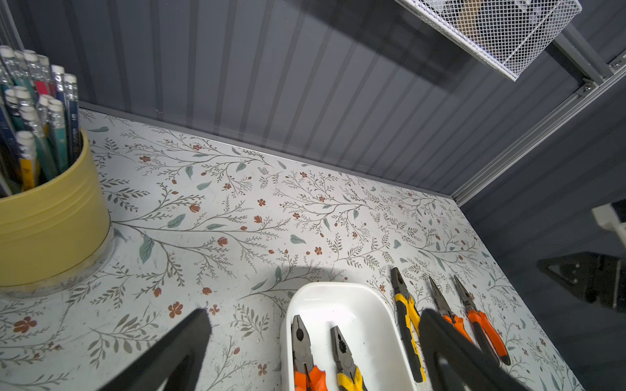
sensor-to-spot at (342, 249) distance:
0.45 meters.
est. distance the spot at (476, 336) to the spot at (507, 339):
0.11 meters.
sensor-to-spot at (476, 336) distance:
0.44 meters.
